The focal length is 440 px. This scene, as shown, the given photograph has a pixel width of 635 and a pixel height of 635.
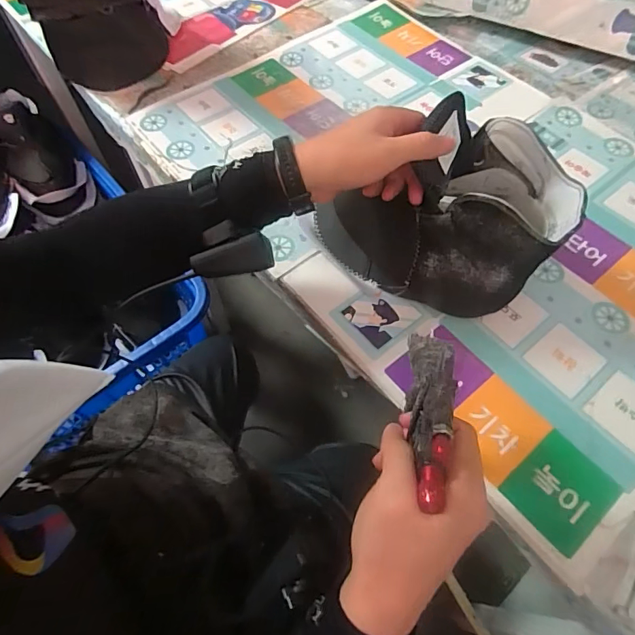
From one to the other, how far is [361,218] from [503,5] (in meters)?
0.582

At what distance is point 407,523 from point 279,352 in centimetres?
105.8

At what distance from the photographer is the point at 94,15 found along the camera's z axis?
61.9 cm

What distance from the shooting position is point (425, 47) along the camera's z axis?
0.751 metres

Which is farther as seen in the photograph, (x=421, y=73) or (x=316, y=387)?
(x=316, y=387)

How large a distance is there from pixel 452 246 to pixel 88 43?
0.633 metres

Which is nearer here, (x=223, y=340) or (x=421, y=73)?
(x=421, y=73)

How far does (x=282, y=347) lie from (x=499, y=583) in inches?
31.00

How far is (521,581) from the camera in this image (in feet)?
3.055

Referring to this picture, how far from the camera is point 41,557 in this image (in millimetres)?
324

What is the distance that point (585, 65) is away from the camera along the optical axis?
74.4 cm

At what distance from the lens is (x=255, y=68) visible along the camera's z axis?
2.378 feet

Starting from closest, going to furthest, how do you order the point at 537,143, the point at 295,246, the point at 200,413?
the point at 537,143, the point at 295,246, the point at 200,413

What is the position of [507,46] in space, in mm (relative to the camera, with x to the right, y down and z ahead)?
(339, -483, 778)

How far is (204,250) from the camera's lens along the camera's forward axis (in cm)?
38.9

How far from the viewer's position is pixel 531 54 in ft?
2.522

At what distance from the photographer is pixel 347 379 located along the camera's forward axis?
4.187 ft

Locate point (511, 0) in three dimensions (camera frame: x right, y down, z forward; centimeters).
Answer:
(32.8, -53.6, 73.7)

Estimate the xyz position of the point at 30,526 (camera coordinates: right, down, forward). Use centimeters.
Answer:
(-23.3, 17.0, 35.5)

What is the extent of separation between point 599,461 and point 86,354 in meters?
1.077

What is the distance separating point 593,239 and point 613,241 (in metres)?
0.024

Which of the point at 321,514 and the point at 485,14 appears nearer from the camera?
the point at 321,514

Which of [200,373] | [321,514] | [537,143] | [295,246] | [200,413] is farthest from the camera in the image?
[200,373]
